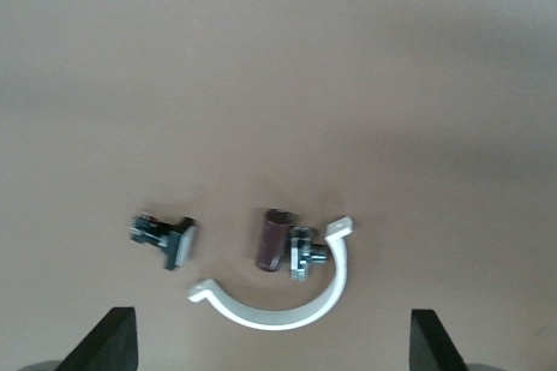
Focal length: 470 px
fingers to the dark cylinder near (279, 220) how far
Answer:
314 millimetres
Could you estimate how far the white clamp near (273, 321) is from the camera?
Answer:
528 millimetres
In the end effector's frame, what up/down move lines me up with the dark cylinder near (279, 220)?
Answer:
down 28 millimetres
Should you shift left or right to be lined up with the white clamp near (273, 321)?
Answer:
left
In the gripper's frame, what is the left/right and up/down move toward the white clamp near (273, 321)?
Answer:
left 24 millimetres, down 154 millimetres
